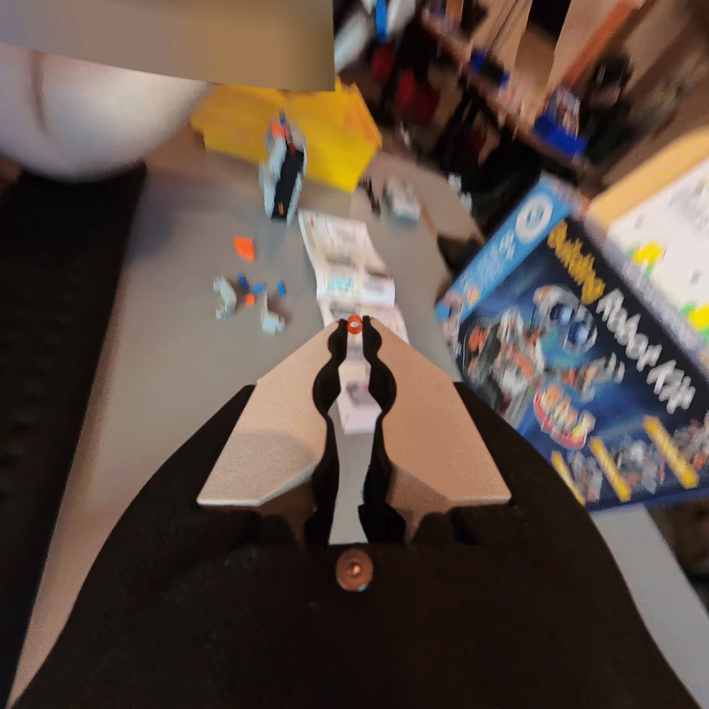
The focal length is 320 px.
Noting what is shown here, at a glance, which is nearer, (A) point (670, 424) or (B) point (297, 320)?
(A) point (670, 424)

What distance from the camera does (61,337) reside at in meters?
0.259

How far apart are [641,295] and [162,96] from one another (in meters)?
0.458

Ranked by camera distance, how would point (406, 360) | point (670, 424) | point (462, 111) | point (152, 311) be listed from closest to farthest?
point (406, 360) < point (670, 424) < point (152, 311) < point (462, 111)

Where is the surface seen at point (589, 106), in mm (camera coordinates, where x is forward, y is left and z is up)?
(2278, -1747, 1846)

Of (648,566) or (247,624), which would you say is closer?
(247,624)

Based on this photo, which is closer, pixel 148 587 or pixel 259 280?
pixel 148 587

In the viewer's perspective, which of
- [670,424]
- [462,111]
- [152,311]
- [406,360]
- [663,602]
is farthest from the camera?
[462,111]

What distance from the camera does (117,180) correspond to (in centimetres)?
37.1

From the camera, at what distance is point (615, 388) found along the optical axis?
0.272 m

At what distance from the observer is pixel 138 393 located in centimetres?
27.9

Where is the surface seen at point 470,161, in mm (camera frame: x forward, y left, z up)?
(2886, -1083, 1799)

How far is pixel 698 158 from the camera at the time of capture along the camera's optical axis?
33.9 centimetres

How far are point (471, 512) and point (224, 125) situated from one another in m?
0.603

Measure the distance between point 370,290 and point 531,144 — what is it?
2.273 m

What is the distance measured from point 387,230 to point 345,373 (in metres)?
0.347

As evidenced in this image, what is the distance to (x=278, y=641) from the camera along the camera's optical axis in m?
0.044

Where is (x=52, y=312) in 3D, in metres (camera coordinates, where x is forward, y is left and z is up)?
(0.266, 0.249, 0.036)

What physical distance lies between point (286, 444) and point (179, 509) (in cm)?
2.4

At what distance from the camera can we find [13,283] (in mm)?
266

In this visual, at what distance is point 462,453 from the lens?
2.90 inches

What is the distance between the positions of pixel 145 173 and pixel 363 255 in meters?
0.313

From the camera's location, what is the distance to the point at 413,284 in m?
0.535
